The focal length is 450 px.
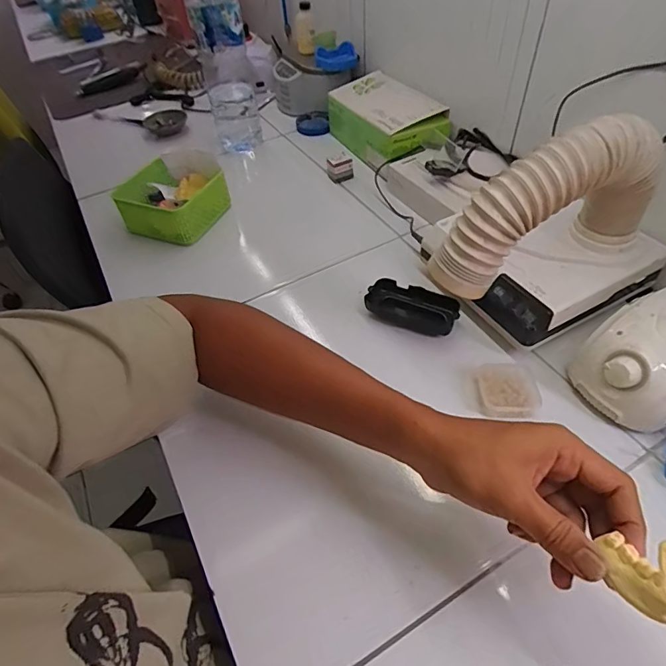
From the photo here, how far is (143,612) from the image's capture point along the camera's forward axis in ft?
0.945

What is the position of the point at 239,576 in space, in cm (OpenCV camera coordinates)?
(-7.9, 20.5, 37.9)

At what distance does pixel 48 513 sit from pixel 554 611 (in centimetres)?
35.6

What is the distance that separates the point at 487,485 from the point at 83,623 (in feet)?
0.829

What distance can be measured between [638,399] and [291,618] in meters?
0.359

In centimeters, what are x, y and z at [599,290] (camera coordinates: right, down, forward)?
(28.5, -4.5, 47.9)

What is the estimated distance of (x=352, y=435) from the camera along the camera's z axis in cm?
37.8

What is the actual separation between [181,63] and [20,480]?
1.285m

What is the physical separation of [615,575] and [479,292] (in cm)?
24.6

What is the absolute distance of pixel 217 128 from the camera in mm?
886

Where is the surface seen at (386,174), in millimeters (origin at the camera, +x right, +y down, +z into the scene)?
(88, -260, 737)

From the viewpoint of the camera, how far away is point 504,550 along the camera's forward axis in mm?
376

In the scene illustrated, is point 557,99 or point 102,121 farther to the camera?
point 102,121

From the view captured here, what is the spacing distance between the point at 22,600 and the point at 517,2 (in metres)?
0.741

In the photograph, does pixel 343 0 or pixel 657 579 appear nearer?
pixel 657 579

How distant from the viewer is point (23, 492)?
0.240 m

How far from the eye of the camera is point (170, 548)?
1.501ft

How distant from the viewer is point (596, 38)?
509 millimetres

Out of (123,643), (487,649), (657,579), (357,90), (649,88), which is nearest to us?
(657,579)

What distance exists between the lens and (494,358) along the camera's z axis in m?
0.498

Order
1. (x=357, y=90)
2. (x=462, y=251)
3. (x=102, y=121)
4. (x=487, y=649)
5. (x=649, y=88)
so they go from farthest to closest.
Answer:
(x=102, y=121) > (x=357, y=90) > (x=649, y=88) > (x=462, y=251) > (x=487, y=649)

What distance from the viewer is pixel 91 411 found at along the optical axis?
304 mm

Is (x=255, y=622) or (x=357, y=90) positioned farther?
(x=357, y=90)
